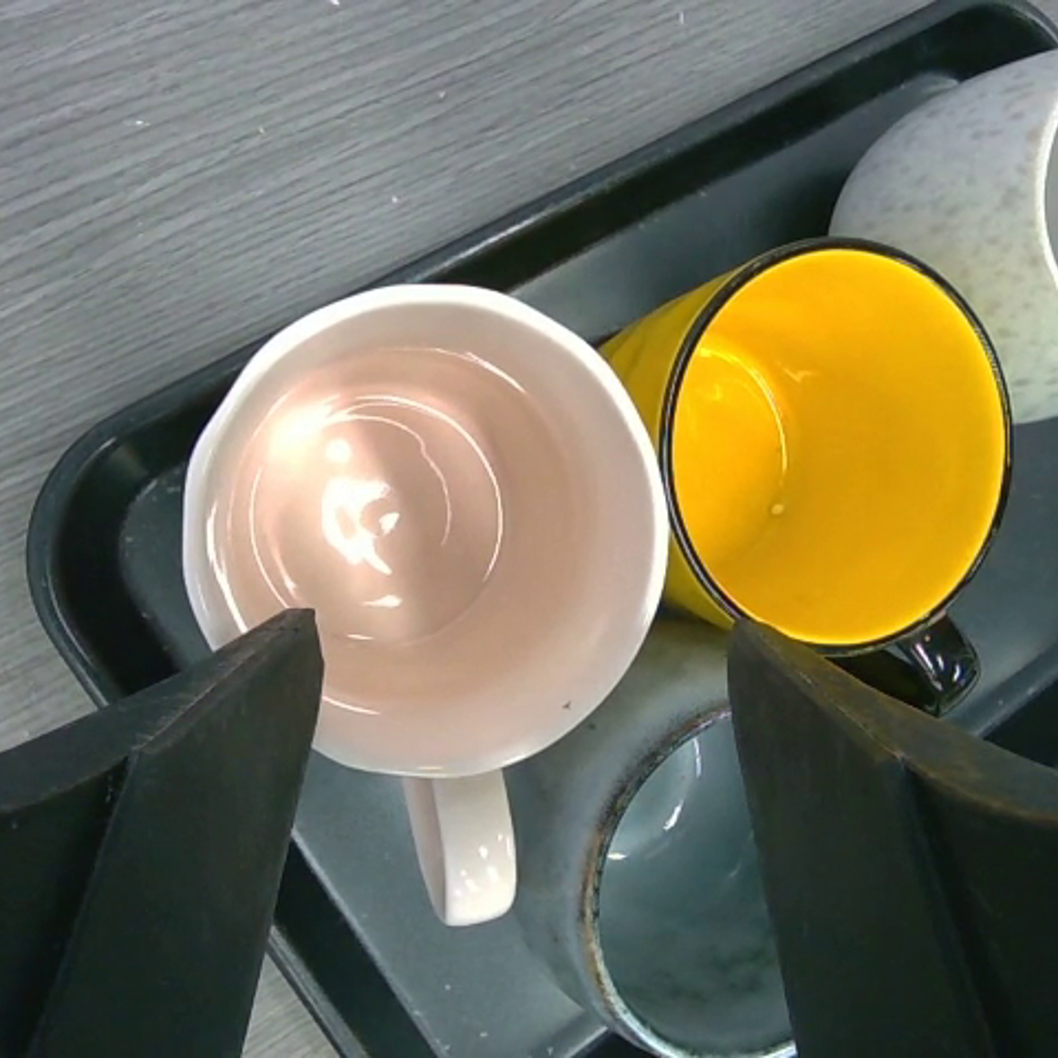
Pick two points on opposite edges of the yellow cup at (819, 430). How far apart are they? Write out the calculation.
Physical span ≈ 8.7 cm
Endpoints: (774, 252), (875, 649)
Span in pixels = √((875 - 774)² + (649 - 252)²) = 410 px
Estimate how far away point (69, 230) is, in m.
0.211
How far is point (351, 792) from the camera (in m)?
0.238
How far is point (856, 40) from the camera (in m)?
0.250
